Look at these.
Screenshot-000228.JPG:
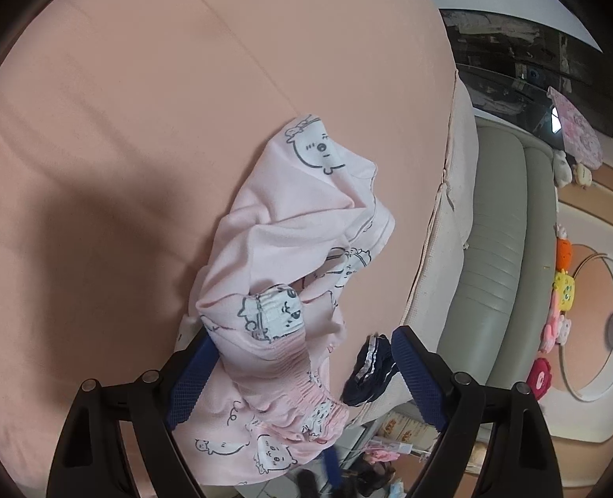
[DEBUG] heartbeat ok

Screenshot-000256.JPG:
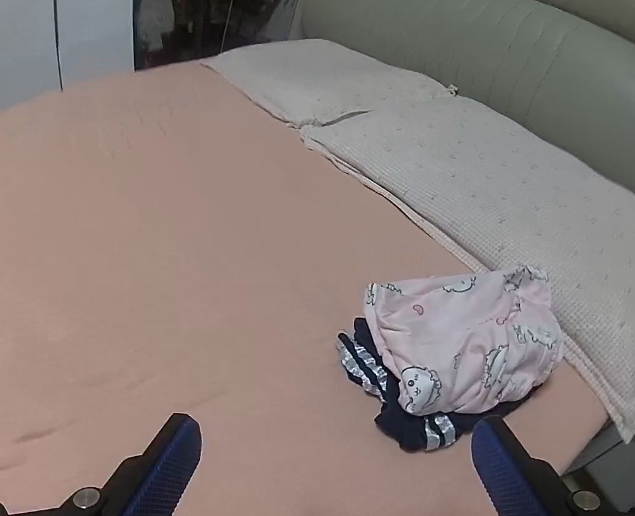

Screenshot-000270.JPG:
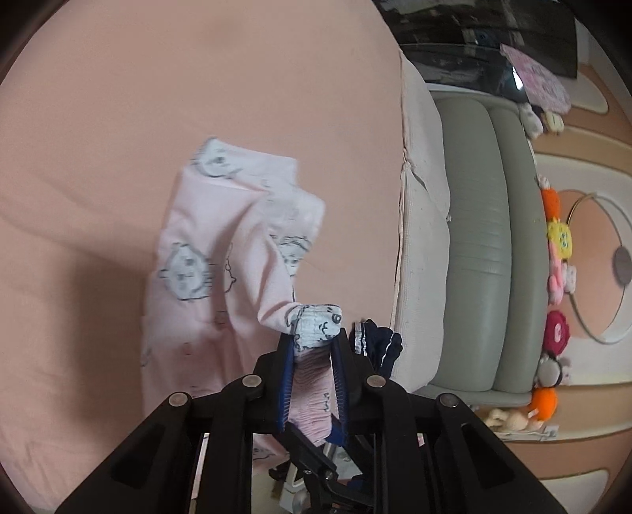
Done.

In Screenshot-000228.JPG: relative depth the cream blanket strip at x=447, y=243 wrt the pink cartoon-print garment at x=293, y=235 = 506 mm
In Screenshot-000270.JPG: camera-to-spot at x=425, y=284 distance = 645 mm
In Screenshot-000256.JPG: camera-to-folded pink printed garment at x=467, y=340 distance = 276 mm
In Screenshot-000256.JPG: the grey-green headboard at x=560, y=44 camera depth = 597 mm
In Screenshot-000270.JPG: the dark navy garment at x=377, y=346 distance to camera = 370 mm
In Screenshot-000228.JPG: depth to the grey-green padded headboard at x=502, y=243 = 771 mm
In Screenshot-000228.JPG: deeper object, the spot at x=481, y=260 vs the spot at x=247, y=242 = The spot at x=481, y=260
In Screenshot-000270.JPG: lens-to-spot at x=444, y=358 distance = 790 mm
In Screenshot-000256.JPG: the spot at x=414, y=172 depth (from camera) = 579 mm
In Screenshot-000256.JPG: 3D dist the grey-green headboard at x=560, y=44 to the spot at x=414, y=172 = 484 mm
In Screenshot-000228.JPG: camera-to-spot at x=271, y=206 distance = 113 mm
